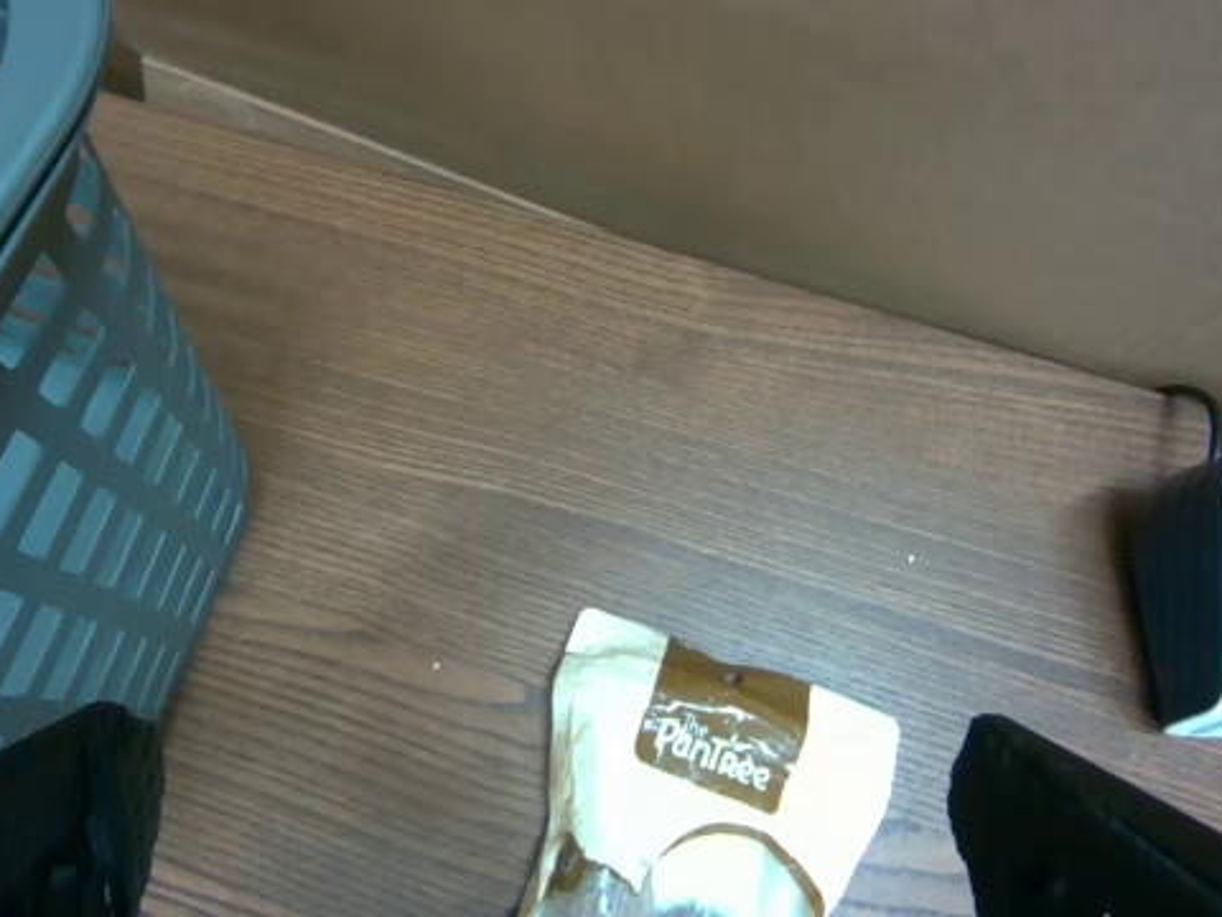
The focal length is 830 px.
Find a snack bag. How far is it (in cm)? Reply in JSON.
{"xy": [724, 765], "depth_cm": 35.7}
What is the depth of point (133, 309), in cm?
23.5
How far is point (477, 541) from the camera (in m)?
0.41
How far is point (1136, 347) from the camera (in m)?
0.43
